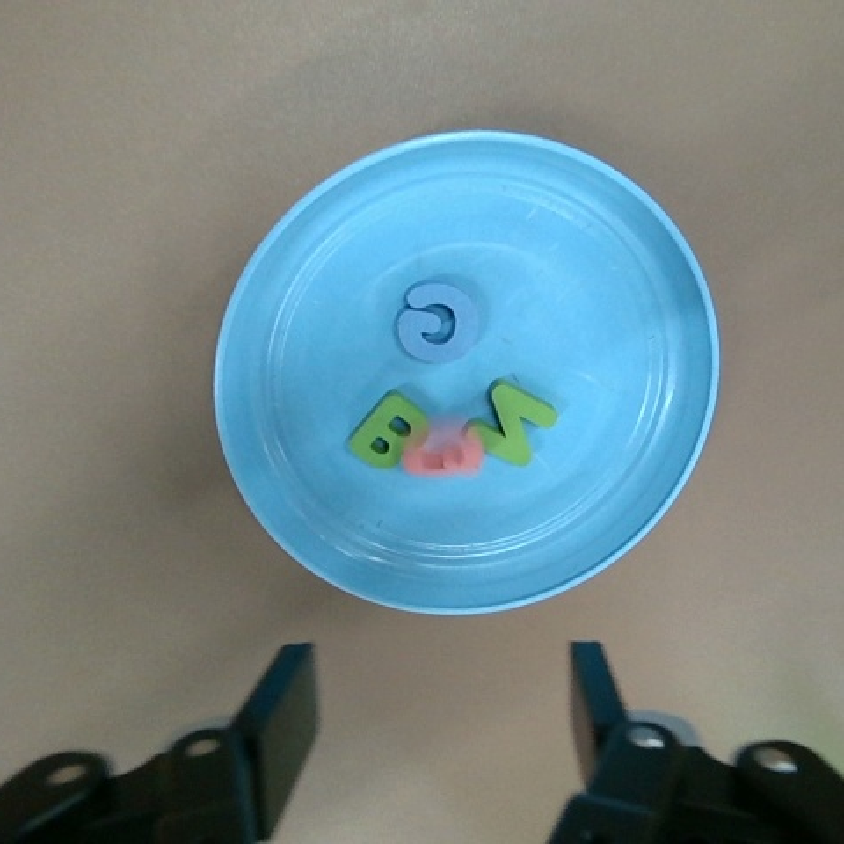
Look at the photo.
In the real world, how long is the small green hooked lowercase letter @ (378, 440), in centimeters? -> 3.1 cm
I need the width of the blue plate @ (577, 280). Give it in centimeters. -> 19.4 cm
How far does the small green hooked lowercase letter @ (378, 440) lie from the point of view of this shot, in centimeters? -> 28.2 cm
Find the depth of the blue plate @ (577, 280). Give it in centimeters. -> 27.3 cm
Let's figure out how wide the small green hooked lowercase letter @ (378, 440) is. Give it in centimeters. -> 1.9 cm
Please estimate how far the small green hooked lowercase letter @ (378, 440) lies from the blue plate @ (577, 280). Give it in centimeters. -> 10.4 cm
